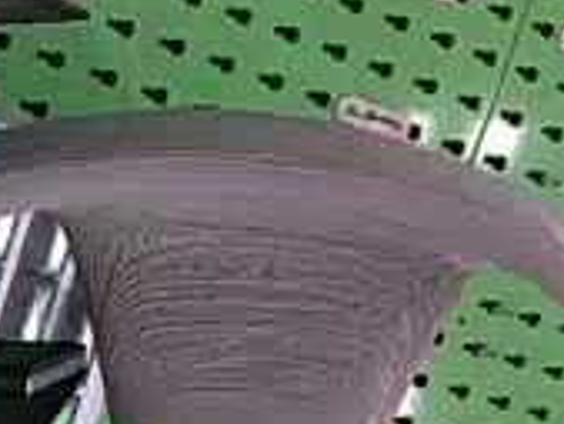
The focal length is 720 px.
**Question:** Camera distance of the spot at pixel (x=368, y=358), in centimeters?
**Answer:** approximately 17.6cm

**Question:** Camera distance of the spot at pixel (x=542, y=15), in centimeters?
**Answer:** approximately 71.2cm

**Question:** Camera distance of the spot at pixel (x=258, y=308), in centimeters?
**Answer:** approximately 17.6cm

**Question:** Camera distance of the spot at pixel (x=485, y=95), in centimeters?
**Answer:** approximately 72.1cm

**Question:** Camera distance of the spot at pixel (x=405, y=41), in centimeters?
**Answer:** approximately 71.1cm

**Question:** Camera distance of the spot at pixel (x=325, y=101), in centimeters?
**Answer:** approximately 72.7cm

